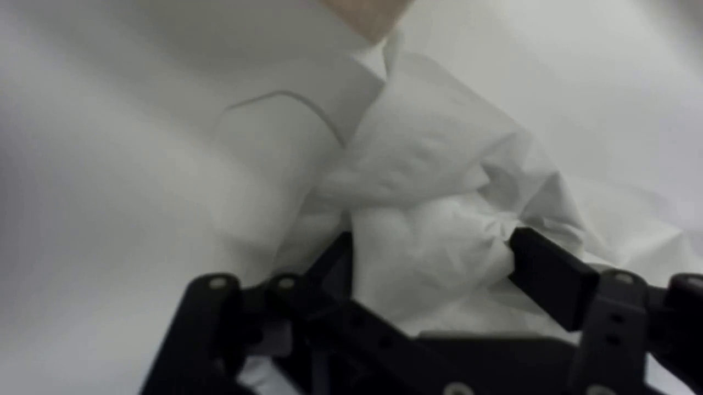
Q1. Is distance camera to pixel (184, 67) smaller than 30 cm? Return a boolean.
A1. true

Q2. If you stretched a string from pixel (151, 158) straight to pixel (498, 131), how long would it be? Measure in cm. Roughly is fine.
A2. 12 cm

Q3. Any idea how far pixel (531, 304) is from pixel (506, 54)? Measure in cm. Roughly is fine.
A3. 9 cm

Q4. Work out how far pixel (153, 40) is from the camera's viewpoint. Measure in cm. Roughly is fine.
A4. 13 cm

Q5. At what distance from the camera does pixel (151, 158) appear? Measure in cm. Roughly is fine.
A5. 14 cm

